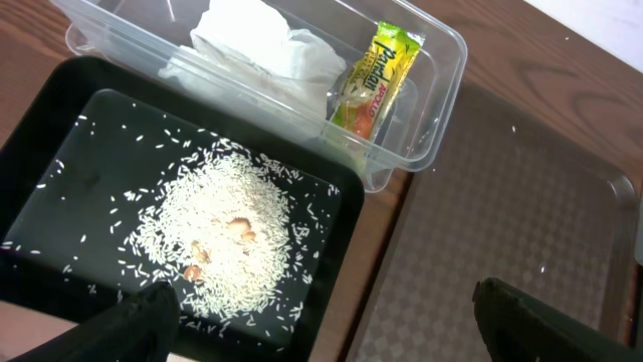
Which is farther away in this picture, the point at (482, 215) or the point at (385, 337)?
point at (482, 215)
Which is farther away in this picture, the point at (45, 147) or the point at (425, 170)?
point at (425, 170)
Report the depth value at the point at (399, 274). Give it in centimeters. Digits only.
33
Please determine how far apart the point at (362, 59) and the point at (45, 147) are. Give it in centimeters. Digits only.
28
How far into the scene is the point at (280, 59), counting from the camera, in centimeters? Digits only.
32
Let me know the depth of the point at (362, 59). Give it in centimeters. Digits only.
30
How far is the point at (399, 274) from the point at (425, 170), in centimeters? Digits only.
11
